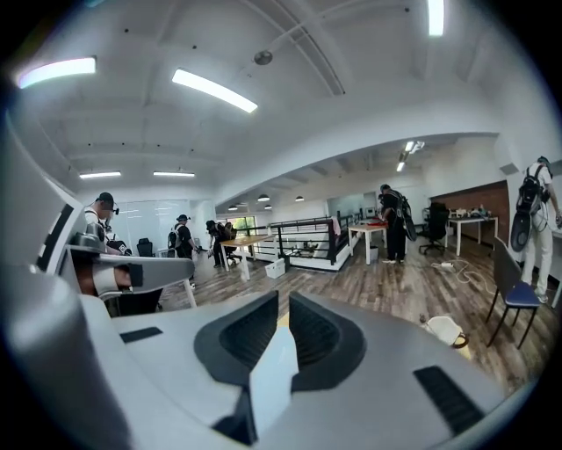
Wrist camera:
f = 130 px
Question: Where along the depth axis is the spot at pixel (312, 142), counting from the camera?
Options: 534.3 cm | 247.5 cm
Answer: 247.5 cm

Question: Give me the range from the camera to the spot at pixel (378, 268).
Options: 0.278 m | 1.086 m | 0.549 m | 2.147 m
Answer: 2.147 m

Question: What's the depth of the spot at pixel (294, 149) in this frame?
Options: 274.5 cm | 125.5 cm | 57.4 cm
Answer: 274.5 cm

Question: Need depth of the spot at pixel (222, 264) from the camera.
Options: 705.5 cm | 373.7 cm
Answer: 373.7 cm

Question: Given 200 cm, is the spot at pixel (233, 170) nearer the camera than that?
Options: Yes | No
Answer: No

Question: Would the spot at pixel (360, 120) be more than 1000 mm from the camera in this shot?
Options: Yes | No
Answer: Yes

